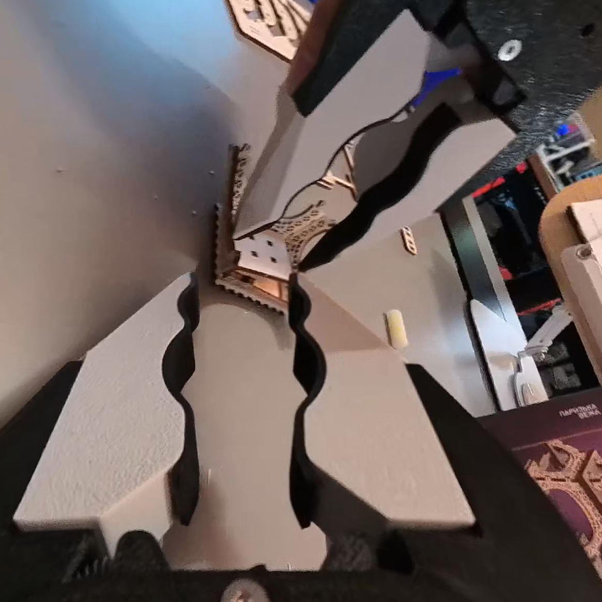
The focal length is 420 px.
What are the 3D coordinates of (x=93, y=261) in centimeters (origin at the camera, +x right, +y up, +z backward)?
(-7.6, 1.4, -14.1)

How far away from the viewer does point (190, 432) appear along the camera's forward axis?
7.4 centimetres

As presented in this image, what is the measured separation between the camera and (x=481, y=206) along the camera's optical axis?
10.699 feet

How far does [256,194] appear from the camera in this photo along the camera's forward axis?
0.556 feet

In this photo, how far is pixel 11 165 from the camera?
13.0 cm

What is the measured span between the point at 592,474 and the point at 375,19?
0.919 ft

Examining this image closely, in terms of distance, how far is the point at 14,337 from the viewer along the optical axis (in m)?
0.111

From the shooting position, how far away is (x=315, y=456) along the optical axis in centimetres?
7.2

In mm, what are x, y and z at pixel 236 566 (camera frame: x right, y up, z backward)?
(-24, -91, -139)

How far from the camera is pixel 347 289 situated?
0.908ft

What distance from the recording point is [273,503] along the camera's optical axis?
0.162 meters

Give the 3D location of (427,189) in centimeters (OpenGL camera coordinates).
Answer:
(4.9, 4.5, -18.1)

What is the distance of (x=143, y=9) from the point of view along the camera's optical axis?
225 millimetres
